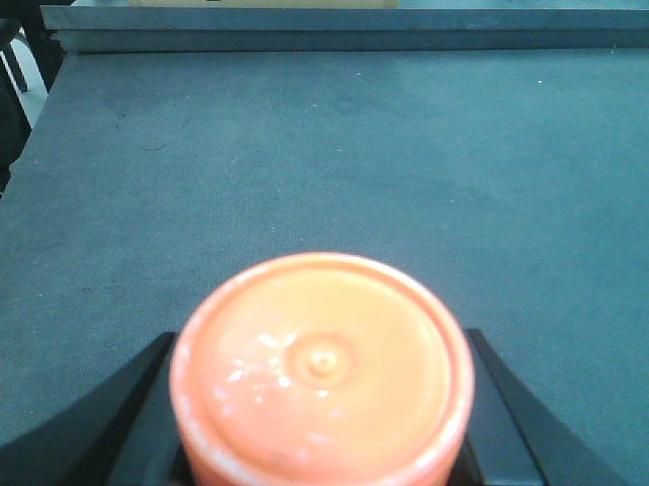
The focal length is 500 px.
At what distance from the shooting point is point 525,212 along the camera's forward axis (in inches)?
25.25

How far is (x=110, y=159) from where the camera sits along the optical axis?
65.8 centimetres

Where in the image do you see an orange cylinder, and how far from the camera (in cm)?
(322,363), 8.3 cm

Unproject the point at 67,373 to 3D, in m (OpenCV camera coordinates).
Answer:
(-0.216, 0.133, 0.445)

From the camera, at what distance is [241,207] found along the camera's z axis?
0.613 m

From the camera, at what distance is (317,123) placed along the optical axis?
2.452ft

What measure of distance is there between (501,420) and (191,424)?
0.049 meters

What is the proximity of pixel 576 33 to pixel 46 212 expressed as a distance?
0.950 metres

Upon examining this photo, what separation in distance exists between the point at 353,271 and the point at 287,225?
19.70 inches

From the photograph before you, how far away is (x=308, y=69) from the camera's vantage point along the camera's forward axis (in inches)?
33.56

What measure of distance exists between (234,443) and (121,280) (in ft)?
1.591

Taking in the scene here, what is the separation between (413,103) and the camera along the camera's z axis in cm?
80.2

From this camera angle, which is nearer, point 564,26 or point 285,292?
point 285,292

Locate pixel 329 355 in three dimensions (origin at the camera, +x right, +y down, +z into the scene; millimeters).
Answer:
(3, 23, 84)

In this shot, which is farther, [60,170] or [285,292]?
[60,170]

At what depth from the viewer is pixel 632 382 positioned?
1.572 feet

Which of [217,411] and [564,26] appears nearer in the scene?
[217,411]

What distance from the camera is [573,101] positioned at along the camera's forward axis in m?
0.837
